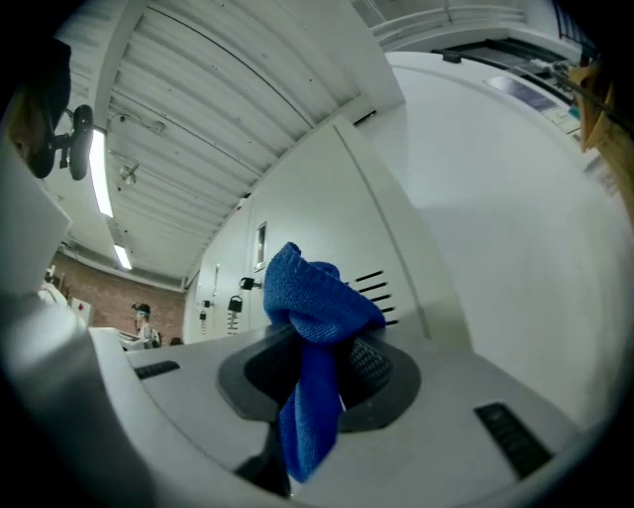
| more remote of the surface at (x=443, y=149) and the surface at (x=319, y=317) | the surface at (x=443, y=149) |
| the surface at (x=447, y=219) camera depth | 45.1cm |
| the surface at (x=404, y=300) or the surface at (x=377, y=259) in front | the surface at (x=404, y=300) |
